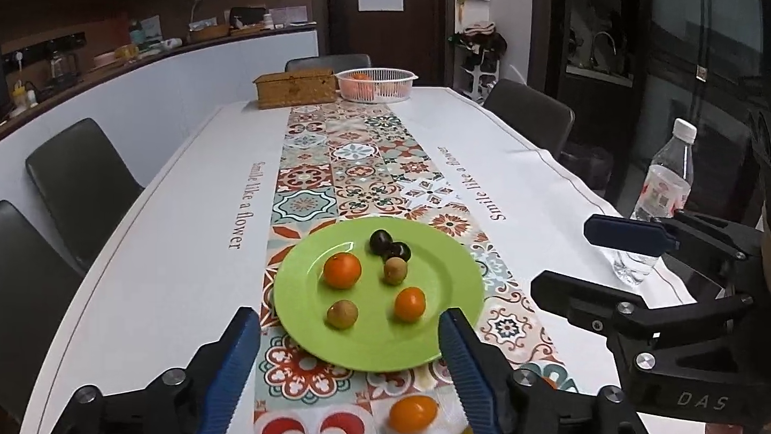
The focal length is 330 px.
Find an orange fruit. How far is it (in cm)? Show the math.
Position in the image: (342, 269)
Edges: (323, 270), (361, 270)
Size in the image = 361 − 323 = 38 px
True size ≈ 3.9 cm
Depth = focal length × true size / size in the image = 330 × 3.9 / 38 = 33.9 cm
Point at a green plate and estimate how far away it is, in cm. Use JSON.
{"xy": [378, 344], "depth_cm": 28.5}
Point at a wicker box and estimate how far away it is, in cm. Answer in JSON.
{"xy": [298, 88], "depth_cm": 95.7}
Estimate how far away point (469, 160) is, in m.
0.61
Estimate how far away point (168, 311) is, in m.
0.33
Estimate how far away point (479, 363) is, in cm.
8.5
